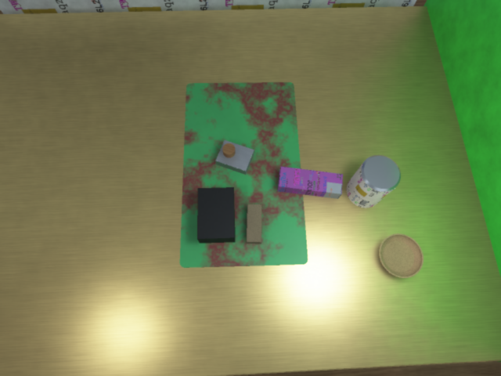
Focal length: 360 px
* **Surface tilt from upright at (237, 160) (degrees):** 90°
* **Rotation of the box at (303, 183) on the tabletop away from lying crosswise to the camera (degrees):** 7°
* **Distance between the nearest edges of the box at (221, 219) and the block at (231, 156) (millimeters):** 50 mm
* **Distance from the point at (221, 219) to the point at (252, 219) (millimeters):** 65 mm
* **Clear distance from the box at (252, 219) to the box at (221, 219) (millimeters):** 22 mm
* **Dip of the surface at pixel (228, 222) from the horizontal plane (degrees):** 0°
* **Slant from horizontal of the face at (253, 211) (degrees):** 0°
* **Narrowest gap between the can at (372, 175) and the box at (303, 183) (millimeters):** 16 mm
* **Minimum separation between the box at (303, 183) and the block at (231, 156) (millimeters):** 66 mm
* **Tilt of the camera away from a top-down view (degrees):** 20°
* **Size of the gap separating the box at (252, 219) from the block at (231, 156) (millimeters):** 71 mm
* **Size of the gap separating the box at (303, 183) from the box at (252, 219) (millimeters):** 48 mm
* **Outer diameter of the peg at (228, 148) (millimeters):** 26 mm
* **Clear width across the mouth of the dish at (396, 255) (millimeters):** 82 mm
